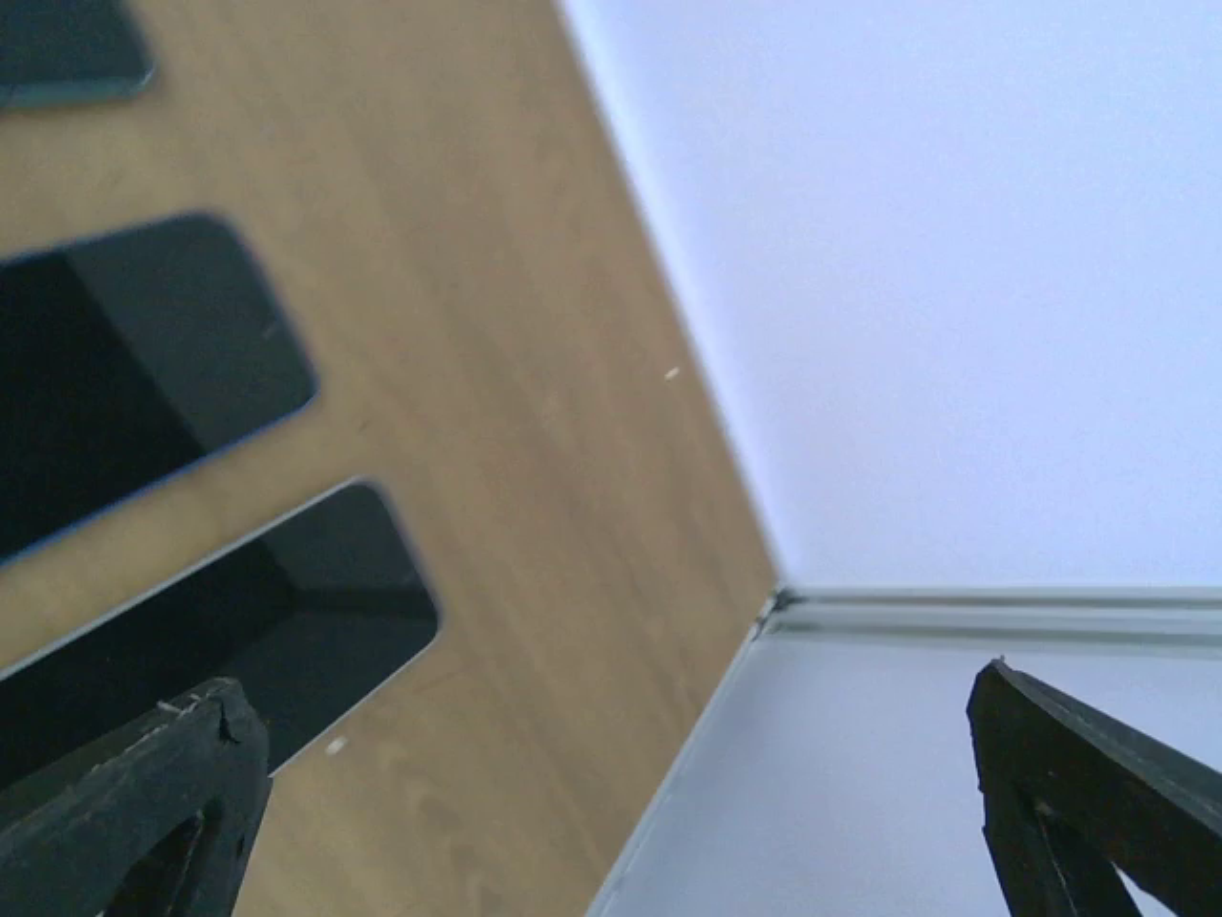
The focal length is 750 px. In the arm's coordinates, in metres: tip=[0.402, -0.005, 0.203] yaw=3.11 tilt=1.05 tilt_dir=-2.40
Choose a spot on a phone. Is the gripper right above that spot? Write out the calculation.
Phone: at (149, 352)
Going straight down, the gripper lands at: (109, 661)
Gap right in the image ≈ 0.000 m
Gap up in the image ≈ 0.090 m
Image right, in the arm's axes = (cos(yaw), sin(yaw)) = (cos(3.11), sin(3.11)) = (-1.000, 0.032)
Image up, in the arm's axes = (-sin(yaw), cos(yaw)) = (-0.032, -1.000)
Move = gap right * image right + gap up * image up = 0.000 * (-1.000, 0.032) + 0.090 * (-0.032, -1.000) = (-0.003, -0.090) m
New position = tip + move = (0.402, -0.005) + (-0.003, -0.090) = (0.399, -0.095) m
Length of the move = sqrt((-0.003)^2 + (-0.090)^2) = 0.090 m
Lined up (within 0.02 m)? 0.090 >= 0.02, so no
